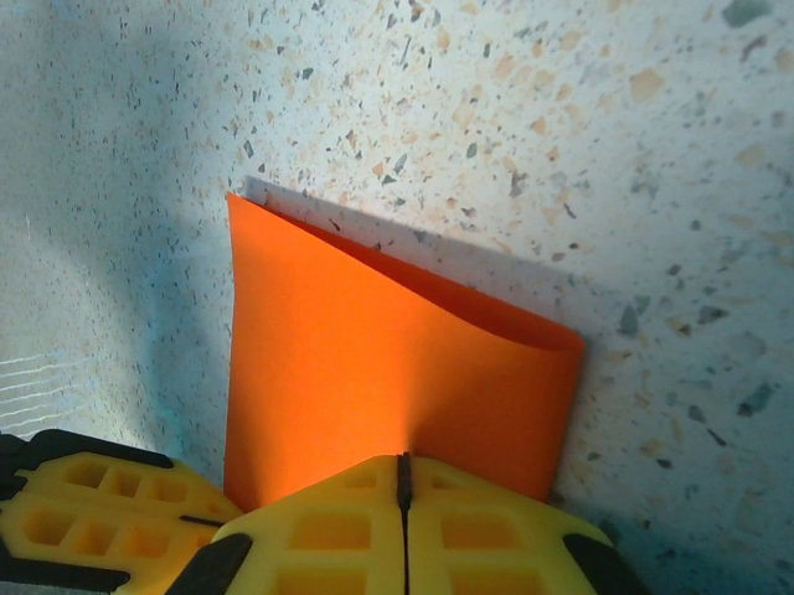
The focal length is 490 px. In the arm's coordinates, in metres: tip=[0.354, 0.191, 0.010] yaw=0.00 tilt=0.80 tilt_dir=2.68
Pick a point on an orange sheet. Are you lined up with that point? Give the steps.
Orange sheet: pixel (367, 356)
Spot straight below the gripper: (417, 476)
Offset right in the image ≈ -0.012 m
Offset up in the image ≈ 0.023 m
Image right, in the arm's axes = (cos(yaw), sin(yaw)) = (cos(0.00), sin(0.00)) = (1.000, 0.000)
Image up, in the arm's axes = (-sin(yaw), cos(yaw)) = (0.000, 1.000)
Move = offset right * image right + offset up * image up = -0.012 * (1.000, 0.000) + 0.023 * (0.000, 1.000) = (-0.012, 0.023) m
Goal = tip + move = (0.354, 0.191) + (-0.012, 0.023) = (0.342, 0.214) m
Length of the move = sqrt((-0.012)^2 + 0.023^2) = 0.026 m
Lined up (within 0.02 m)? 0.026 >= 0.02, so no
